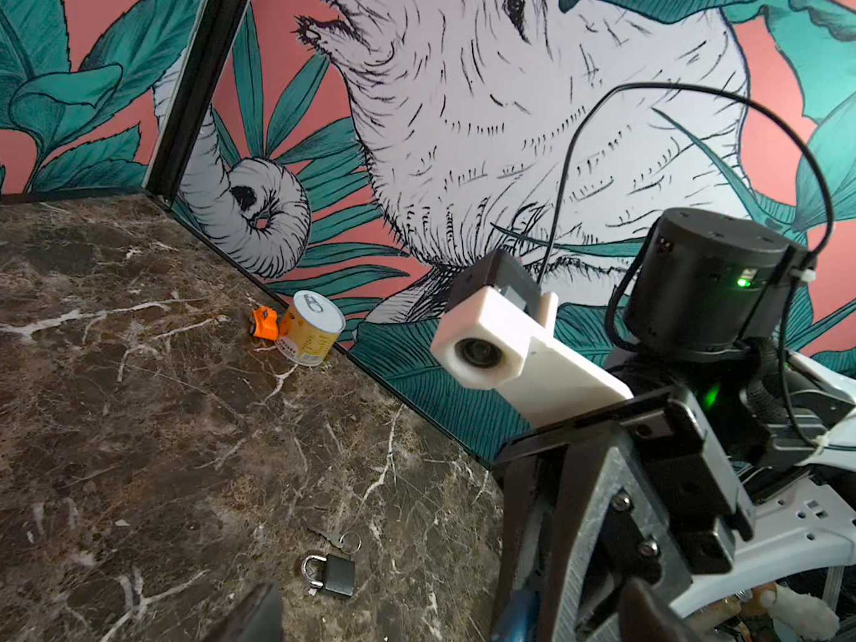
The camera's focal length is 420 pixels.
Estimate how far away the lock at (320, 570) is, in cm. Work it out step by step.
Real size ~ 5.1 cm
Edge pixels: (301, 564), (354, 581)
Apparent size = sqrt((354 - 301)**2 + (581 - 564)**2) = 56 px
Distance from the camera = focal length * real size / apparent size = 420 * 5.1 / 56 = 38.2 cm
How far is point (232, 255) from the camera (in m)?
0.711
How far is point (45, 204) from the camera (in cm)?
48.0
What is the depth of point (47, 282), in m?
0.416
